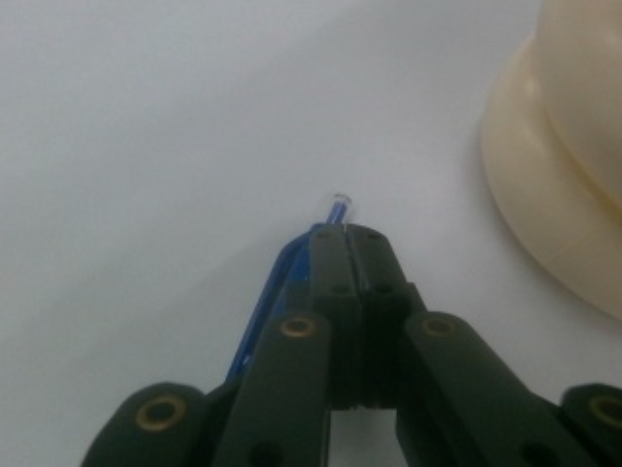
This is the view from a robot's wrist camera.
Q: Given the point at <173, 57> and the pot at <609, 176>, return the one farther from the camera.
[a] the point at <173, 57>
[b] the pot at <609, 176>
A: [a]
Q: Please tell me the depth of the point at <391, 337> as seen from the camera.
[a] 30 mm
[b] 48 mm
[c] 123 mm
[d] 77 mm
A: [d]
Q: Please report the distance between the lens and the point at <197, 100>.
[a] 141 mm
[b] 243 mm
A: [a]
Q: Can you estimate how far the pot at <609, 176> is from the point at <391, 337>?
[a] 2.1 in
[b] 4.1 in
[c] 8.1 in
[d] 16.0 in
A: [a]
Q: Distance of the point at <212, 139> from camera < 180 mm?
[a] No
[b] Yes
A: [b]
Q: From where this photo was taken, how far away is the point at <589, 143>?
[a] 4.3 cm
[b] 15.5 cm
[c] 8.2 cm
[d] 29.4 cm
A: [c]
